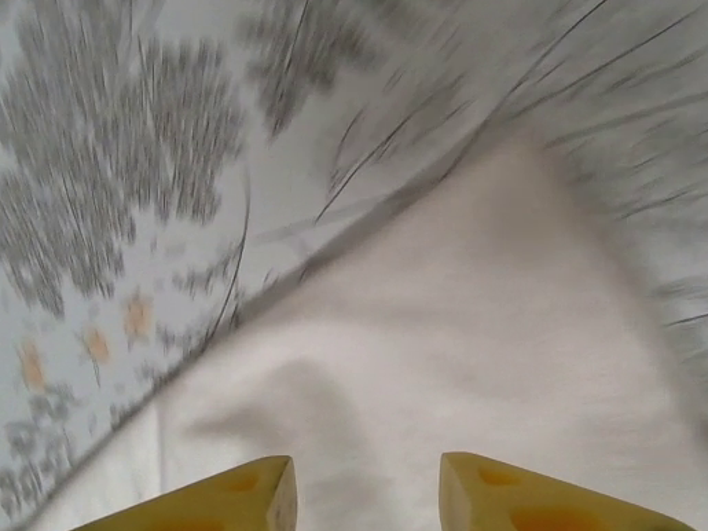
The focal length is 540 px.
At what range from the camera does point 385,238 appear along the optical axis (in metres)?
0.150

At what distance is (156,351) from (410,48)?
5.47 inches

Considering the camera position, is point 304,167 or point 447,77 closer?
point 447,77

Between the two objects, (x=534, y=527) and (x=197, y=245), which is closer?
(x=534, y=527)

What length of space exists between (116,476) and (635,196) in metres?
0.223

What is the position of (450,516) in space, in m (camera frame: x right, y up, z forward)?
(0.015, -0.040, 0.085)

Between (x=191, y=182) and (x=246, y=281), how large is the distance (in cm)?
3.7

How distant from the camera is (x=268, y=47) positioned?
153 millimetres

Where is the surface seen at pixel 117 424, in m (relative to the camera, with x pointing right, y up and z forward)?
(-0.097, -0.065, 0.219)

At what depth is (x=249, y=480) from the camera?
0.081m

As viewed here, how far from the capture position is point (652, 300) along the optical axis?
125 mm

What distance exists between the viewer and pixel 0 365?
0.803ft

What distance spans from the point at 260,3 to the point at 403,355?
10.8 cm

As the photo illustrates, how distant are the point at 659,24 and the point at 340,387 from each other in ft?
0.413

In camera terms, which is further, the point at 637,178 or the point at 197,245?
the point at 197,245

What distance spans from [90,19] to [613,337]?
186mm

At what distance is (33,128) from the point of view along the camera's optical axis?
0.657 feet

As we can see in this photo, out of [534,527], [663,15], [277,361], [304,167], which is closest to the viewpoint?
[534,527]

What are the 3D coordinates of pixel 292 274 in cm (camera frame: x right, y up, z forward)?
(-1.9, -0.3, 16.6)

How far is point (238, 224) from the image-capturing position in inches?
6.72

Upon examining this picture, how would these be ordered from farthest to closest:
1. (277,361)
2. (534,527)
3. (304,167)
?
1. (277,361)
2. (304,167)
3. (534,527)

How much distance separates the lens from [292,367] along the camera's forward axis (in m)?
0.174

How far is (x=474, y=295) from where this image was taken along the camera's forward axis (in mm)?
143
